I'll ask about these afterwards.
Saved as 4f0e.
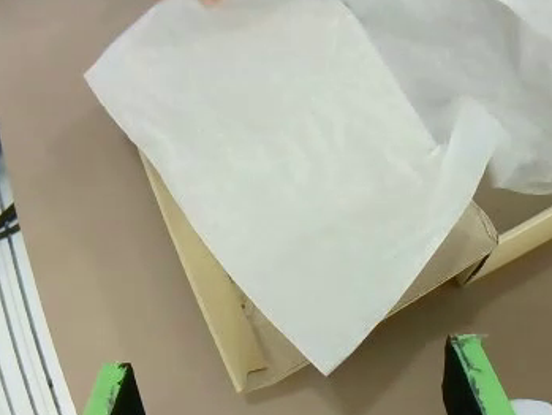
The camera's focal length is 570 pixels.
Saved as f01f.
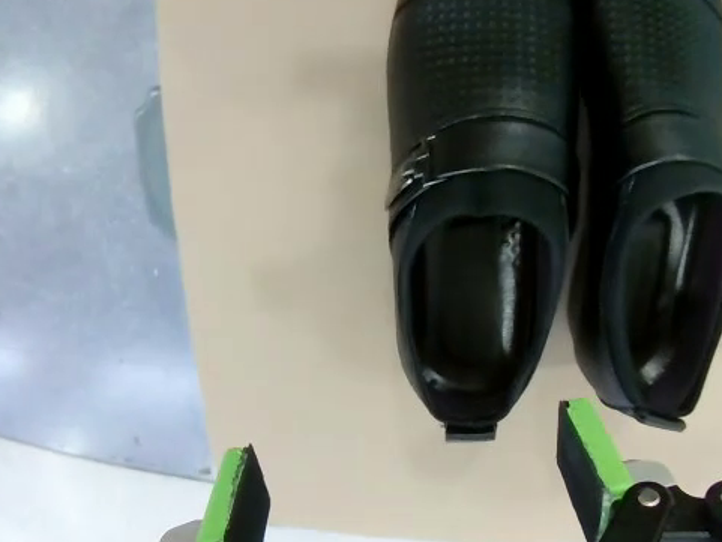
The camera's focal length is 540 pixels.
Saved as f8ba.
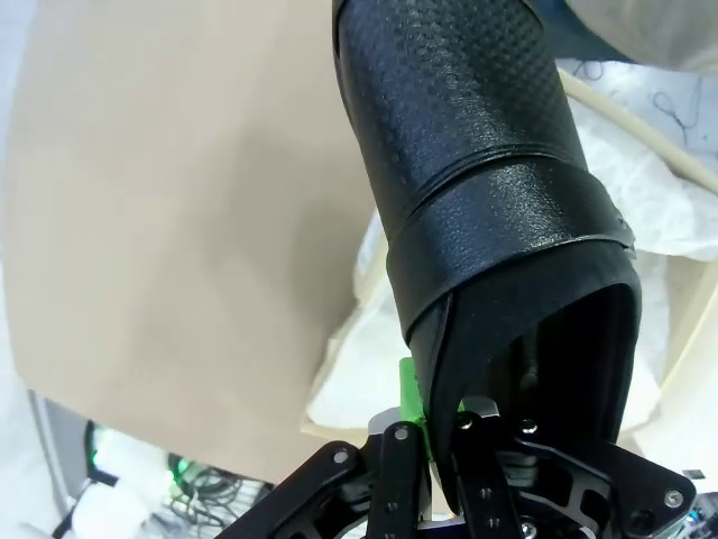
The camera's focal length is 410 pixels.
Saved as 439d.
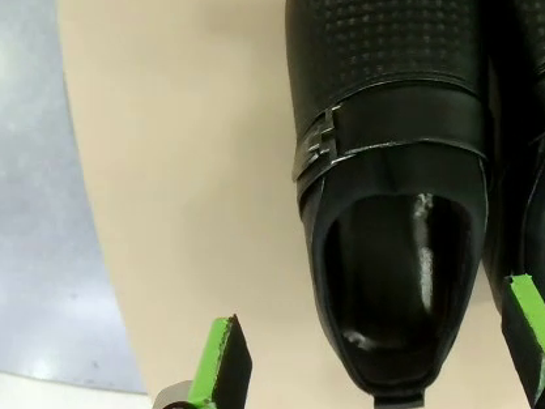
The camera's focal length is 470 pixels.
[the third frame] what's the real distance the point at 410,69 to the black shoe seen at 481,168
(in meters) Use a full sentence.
distance from the point at 410,69 to the black shoe seen at 481,168 is roughly 0.036 m
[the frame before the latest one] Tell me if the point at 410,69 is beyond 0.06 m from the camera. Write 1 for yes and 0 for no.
1
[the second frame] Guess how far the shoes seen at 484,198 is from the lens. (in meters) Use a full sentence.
As far as I can tell, the shoes seen at 484,198 are 0.194 m from the camera.
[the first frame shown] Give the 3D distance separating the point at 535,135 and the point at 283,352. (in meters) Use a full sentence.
The actual distance between the point at 535,135 and the point at 283,352 is close to 0.282 m.
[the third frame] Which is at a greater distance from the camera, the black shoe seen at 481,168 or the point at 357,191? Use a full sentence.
Of the black shoe seen at 481,168 and the point at 357,191, the one with the larger depth is the point at 357,191.
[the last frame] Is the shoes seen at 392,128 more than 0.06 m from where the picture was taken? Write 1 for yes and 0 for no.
1
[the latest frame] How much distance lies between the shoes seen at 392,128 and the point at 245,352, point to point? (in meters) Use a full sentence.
The real-world distance between the shoes seen at 392,128 and the point at 245,352 is approximately 0.087 m.
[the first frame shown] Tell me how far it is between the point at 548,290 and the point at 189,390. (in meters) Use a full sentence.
The distance separating the point at 548,290 and the point at 189,390 is roughly 0.321 m.
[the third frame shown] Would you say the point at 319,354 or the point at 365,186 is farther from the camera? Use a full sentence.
Between the point at 365,186 and the point at 319,354, the one that lies farther from the camera is the point at 319,354.
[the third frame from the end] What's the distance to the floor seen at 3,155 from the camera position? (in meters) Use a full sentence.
The range from the camera to the floor seen at 3,155 is 1.315 m.
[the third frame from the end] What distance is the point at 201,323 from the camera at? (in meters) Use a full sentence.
As far as I can tell, the point at 201,323 is 0.345 m from the camera.
